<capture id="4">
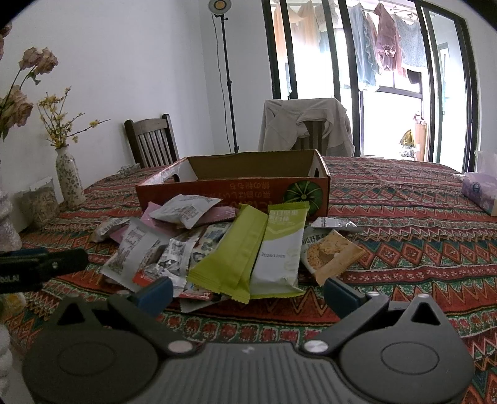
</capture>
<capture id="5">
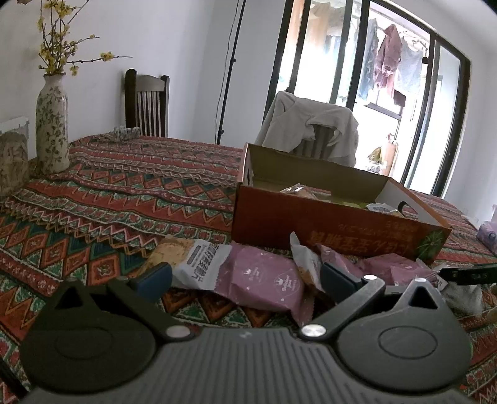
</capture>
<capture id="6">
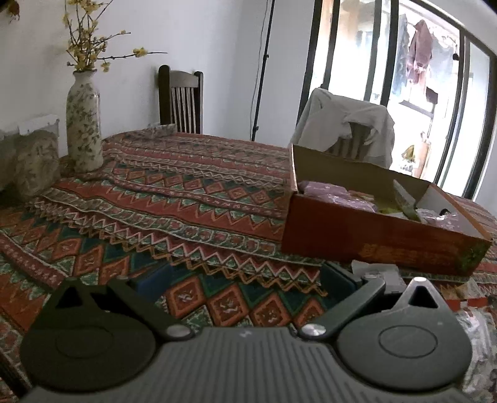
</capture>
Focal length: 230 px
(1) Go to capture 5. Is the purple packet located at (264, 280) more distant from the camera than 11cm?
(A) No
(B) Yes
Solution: (B)
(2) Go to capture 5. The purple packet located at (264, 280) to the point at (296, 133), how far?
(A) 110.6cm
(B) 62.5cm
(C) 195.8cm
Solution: (A)
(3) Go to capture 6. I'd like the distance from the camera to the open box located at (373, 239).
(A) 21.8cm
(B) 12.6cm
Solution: (A)
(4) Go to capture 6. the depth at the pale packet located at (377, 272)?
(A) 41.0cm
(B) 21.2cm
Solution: (B)
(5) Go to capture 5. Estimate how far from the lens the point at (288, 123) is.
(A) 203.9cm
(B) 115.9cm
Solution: (B)
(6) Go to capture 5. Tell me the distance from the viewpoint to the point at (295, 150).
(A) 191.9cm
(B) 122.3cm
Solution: (B)
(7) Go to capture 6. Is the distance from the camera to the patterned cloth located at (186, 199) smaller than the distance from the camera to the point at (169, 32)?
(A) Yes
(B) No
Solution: (A)
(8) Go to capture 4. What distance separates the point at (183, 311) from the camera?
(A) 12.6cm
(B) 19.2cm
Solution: (B)
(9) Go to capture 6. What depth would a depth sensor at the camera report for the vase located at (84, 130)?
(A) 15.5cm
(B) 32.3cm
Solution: (B)
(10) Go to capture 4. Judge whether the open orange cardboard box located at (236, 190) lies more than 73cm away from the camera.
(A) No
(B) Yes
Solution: (A)
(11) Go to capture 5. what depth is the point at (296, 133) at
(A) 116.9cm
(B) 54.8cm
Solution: (A)
